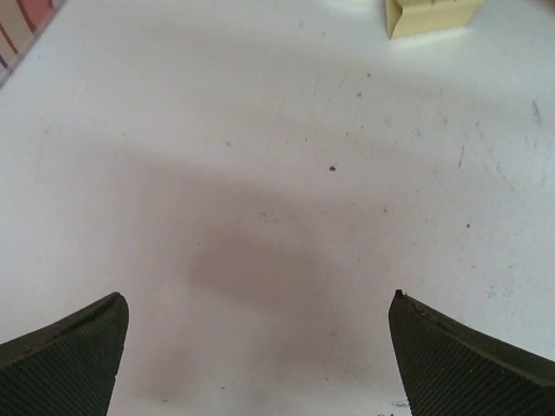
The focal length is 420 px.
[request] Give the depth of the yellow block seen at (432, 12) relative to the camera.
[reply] Approximately 24.6 cm
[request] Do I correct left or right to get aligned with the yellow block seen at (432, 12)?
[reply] Right
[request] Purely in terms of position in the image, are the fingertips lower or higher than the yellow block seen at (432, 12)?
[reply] Lower
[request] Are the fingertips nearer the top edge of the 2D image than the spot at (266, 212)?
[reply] No
